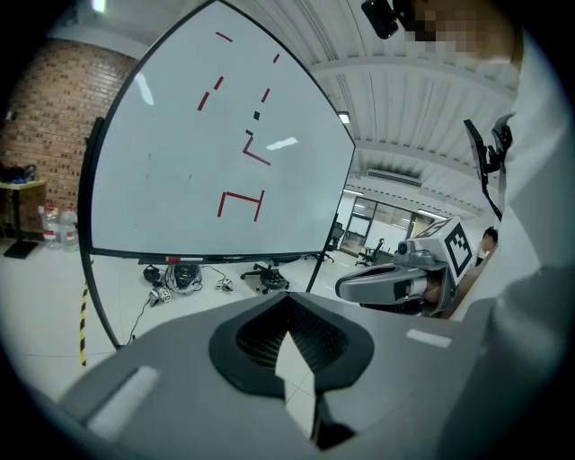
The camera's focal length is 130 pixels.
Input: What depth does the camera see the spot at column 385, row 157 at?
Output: Roughly 253.7cm
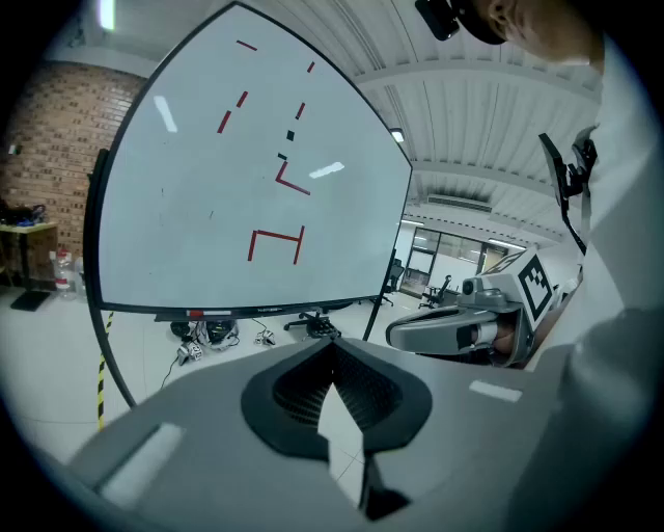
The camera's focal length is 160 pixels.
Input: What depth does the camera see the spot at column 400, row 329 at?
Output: Roughly 13.4cm
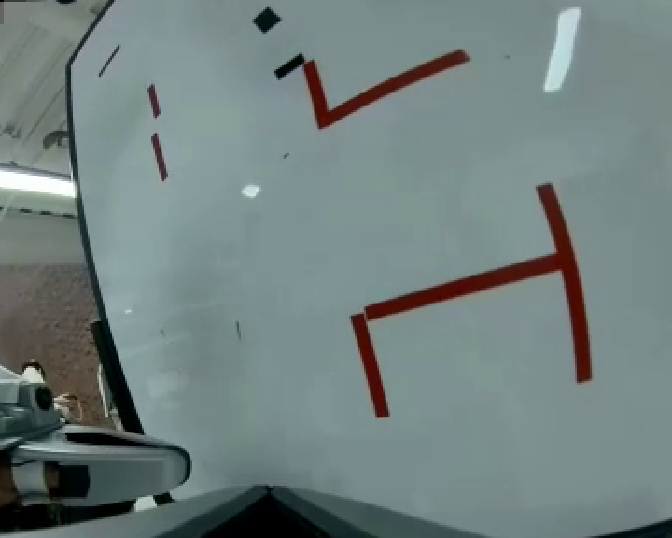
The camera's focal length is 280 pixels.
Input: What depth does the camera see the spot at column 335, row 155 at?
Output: Roughly 21.4cm
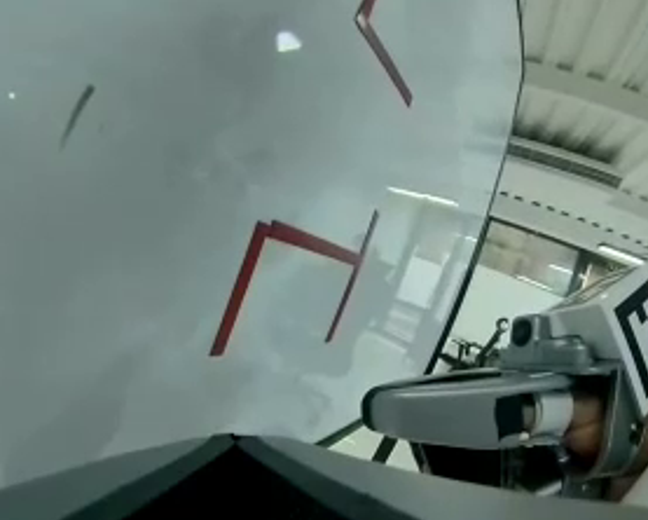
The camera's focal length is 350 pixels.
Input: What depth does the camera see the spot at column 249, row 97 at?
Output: Roughly 15.2cm
